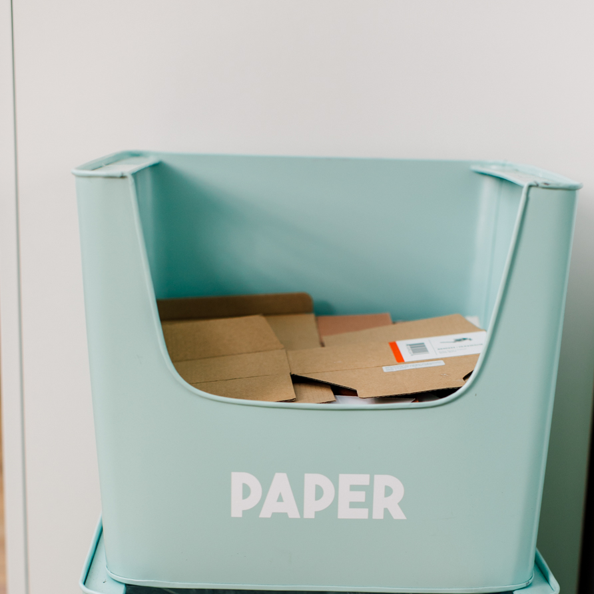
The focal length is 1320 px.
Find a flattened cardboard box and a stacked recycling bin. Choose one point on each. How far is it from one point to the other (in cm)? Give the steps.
Flattened cardboard box: pixel (379, 358), depth ≈ 109.1 cm
Stacked recycling bin: pixel (331, 548), depth ≈ 100.7 cm
Difference across the image ≈ 15.8 cm
Depth difference = 109.1 − 100.7 = 8.4 cm
Distance = √(difference across the image² + depth difference²) = √(15.8² + 8.4²) = 17.9 cm
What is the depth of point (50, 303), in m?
1.266
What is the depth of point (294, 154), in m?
1.240
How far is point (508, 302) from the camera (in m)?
0.959
